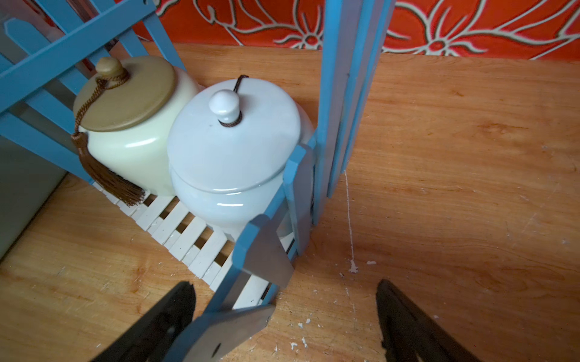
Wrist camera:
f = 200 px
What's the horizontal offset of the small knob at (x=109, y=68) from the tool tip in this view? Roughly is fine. 155 millimeters to the left.
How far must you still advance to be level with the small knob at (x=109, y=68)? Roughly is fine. Approximately 135 millimeters.
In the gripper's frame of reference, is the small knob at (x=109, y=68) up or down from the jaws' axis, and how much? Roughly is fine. 88 millimeters up.
